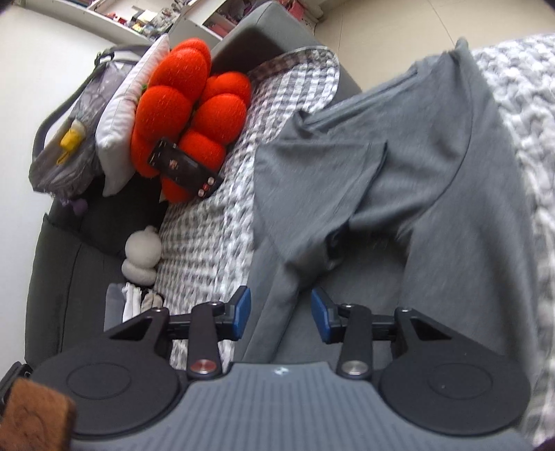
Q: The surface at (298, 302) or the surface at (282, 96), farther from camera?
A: surface at (282, 96)
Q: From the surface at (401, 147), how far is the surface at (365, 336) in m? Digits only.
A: 0.195
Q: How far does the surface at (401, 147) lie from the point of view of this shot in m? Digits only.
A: 0.207
